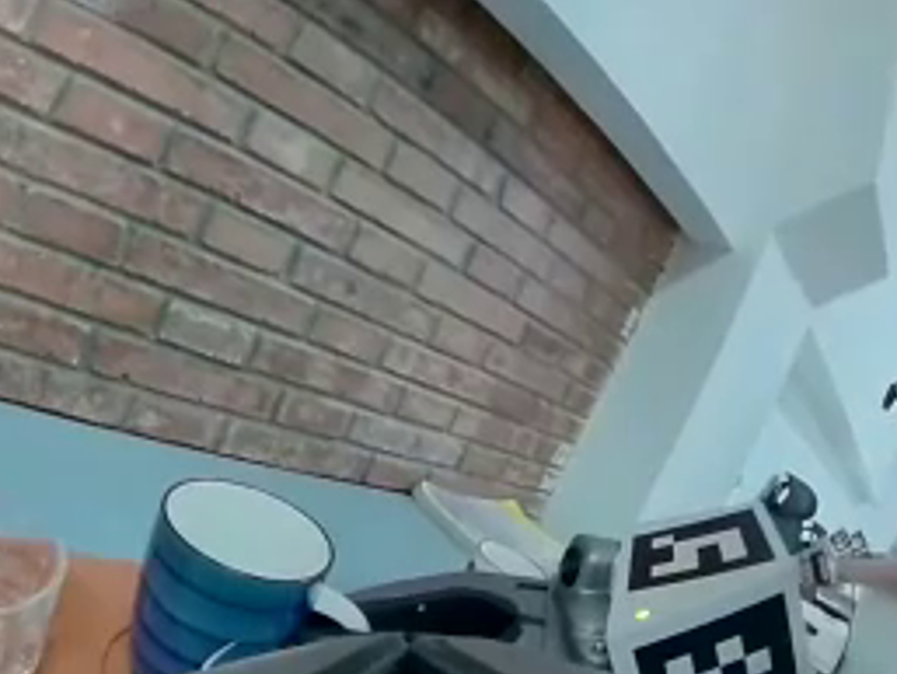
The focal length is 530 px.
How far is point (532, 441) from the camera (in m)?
0.968
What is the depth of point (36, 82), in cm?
40.8
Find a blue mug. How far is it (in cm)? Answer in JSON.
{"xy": [239, 560], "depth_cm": 19.5}
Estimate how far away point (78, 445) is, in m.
0.502
